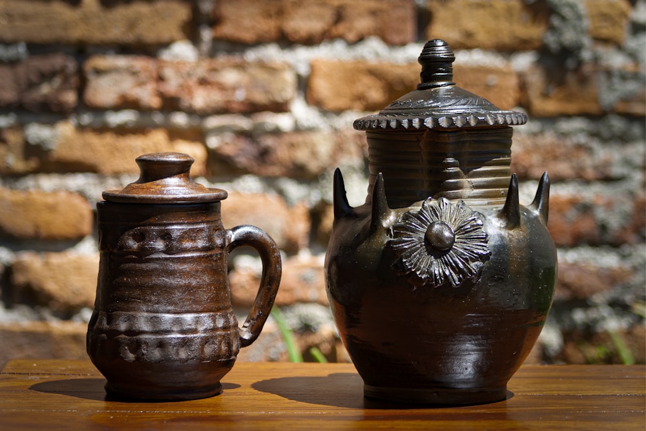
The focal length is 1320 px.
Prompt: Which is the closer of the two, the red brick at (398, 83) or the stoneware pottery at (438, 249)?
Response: The stoneware pottery.

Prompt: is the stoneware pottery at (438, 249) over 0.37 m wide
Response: No.

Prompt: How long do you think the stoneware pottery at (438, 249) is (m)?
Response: 0.245 m.

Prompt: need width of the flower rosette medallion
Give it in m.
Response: 0.064 m.

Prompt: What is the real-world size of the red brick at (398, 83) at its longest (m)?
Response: 0.193 m.

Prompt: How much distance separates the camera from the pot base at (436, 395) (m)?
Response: 0.905 m.

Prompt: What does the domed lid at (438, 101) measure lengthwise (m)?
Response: 0.118 m.

